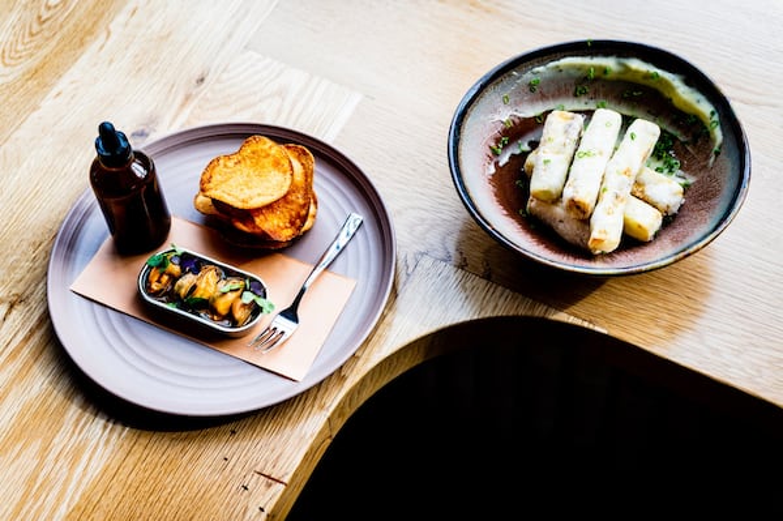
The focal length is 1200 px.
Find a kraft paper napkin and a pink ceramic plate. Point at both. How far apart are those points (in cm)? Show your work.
Kraft paper napkin: at (259, 265), depth ~ 93.1 cm
Pink ceramic plate: at (180, 358), depth ~ 88.3 cm
Offset in the image plane ~ 8.6 cm
Depth offset = 93.1 - 88.3 = 4.8 cm
Total distance = sqrt(offset in the image plane**2 + depth offset**2) = sqrt(8.6**2 + 4.8**2) = 9.8 cm
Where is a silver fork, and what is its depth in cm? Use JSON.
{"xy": [292, 310], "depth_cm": 89.9}
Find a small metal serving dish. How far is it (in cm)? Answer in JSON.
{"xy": [202, 293], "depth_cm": 87.4}
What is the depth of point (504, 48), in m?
1.065
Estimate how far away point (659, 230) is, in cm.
91.5
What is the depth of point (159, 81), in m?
1.057
